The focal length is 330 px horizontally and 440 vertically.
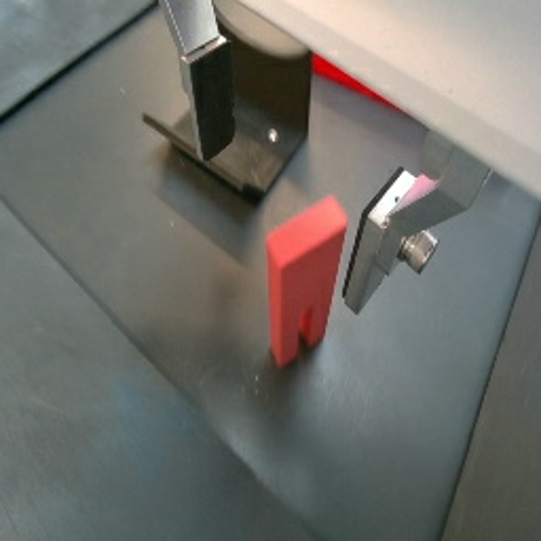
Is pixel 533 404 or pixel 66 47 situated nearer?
pixel 533 404

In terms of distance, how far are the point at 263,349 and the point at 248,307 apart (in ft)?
0.10

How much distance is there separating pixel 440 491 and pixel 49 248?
13.27 inches

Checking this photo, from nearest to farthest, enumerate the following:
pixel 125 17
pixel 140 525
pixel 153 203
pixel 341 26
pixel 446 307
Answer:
pixel 341 26 → pixel 140 525 → pixel 446 307 → pixel 153 203 → pixel 125 17

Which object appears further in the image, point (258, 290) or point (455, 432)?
point (258, 290)

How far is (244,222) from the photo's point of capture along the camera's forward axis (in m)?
0.30

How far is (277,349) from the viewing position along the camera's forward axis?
0.23 meters

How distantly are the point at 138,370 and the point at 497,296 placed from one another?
272 mm

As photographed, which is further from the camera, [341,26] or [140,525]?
[140,525]

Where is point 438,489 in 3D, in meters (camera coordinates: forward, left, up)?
(0.204, -0.109, -0.103)

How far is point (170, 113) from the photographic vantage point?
0.36 m

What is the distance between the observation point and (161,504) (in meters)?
0.16

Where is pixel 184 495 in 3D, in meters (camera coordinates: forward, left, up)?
(0.172, 0.042, -0.089)

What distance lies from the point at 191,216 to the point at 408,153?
21.6 cm

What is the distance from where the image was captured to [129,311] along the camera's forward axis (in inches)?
10.39

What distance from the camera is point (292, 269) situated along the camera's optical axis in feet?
0.54

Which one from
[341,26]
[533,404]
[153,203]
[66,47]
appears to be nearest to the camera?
[341,26]

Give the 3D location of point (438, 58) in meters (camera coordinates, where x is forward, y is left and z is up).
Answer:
(0.062, -0.033, 0.030)

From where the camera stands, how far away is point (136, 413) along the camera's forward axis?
0.20 meters

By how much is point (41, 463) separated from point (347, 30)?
0.18 metres

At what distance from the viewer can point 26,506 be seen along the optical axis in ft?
0.45

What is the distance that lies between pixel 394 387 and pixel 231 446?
0.12 meters

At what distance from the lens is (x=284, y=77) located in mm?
307
